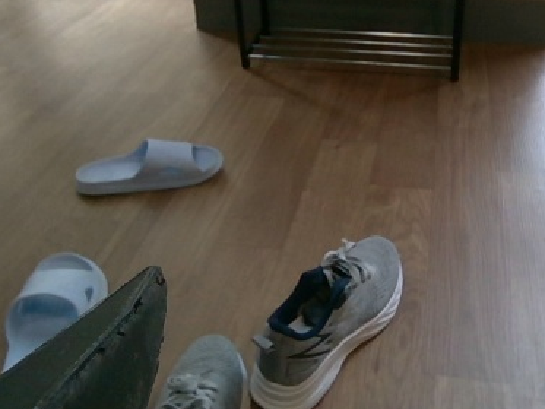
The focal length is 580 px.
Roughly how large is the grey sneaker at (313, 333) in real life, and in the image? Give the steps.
Real size: about 25.0 cm
Endpoints: (254, 401), (392, 245)
Size in pixels = sqrt((392 - 254)^2 + (401 - 245)^2) = 208 px
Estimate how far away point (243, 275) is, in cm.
79.1
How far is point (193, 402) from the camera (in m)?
0.540
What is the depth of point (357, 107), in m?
1.185
